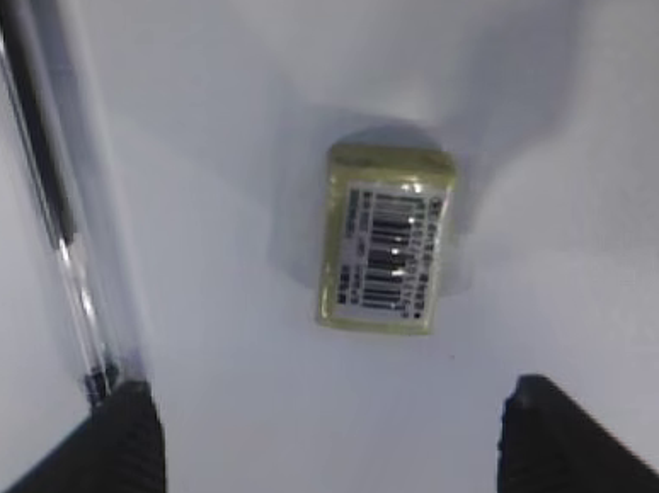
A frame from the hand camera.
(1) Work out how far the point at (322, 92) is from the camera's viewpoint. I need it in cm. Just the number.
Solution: 14.5
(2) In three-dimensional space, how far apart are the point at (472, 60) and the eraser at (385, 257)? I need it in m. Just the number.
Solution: 0.037
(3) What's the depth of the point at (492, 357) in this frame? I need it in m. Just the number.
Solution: 0.168
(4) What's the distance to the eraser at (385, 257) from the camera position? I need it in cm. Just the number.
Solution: 14.7
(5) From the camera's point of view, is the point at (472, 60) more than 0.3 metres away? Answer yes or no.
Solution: no
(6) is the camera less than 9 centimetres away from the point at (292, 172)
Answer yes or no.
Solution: no
